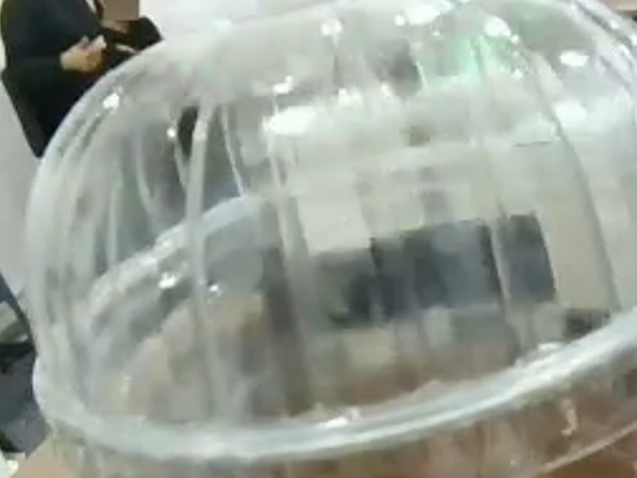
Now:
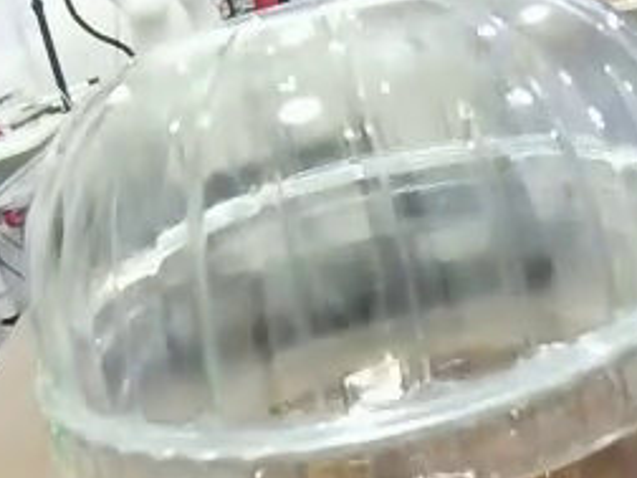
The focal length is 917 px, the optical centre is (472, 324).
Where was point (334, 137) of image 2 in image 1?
moved
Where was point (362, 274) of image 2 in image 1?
moved
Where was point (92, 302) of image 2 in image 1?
moved
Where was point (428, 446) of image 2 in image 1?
moved
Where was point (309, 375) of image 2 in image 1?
moved
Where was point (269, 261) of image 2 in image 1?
moved
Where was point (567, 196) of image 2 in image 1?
moved
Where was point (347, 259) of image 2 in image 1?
moved
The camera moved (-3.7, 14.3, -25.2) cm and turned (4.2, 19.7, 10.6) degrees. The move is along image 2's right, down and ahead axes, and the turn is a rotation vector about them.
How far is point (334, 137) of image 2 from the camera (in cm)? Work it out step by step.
Same point in image 1: it moved, so can't triangulate
Depth by eye ≈ 8.6 cm
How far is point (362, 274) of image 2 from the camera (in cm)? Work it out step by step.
Same point in image 1: it moved, so can't triangulate
Depth by eye ≈ 8.5 cm
